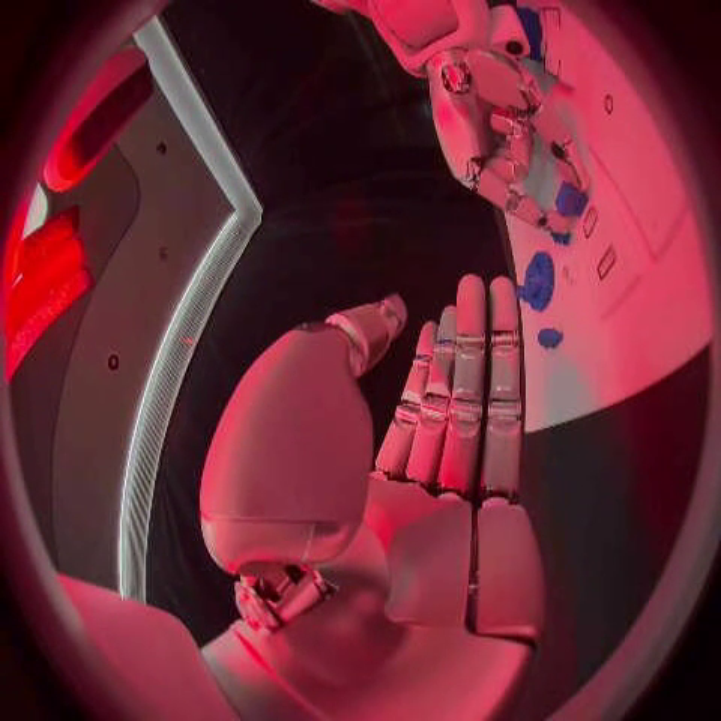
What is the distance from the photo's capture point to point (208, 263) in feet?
2.813

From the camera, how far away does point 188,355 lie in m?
0.708

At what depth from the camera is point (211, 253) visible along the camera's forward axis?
0.880 meters

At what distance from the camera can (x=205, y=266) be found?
84.3cm

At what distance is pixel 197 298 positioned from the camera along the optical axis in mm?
787

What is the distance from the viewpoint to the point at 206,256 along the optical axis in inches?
33.90

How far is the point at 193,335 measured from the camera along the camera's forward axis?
741mm
